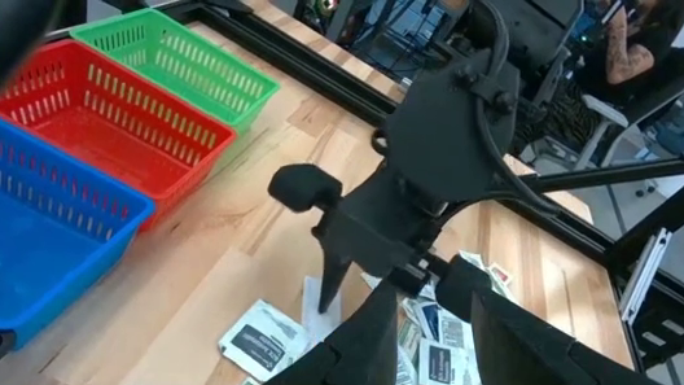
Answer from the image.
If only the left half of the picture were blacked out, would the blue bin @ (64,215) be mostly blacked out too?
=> yes
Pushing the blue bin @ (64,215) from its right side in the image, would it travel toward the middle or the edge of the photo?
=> the edge
